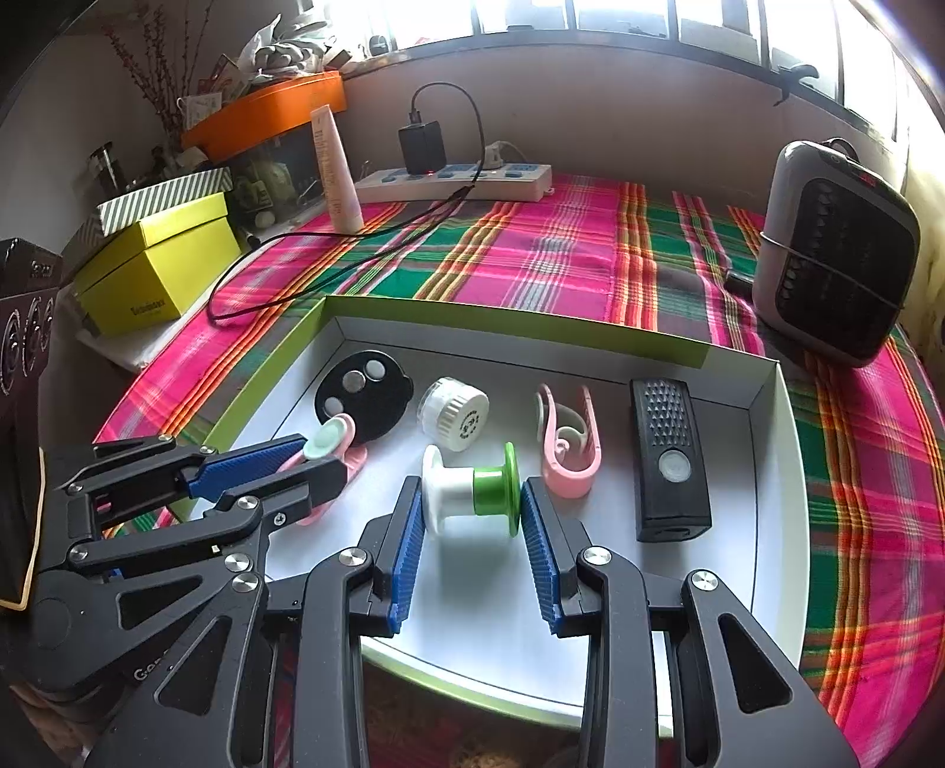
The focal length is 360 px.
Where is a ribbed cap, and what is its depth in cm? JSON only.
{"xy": [455, 412], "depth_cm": 13.8}
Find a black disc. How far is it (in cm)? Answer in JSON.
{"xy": [364, 402], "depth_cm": 15.8}
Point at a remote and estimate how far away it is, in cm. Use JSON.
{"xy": [669, 461], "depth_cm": 11.5}
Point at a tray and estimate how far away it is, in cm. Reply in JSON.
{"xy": [762, 473], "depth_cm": 11.6}
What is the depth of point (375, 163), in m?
0.51
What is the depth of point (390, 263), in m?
0.28
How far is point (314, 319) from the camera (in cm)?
19.0
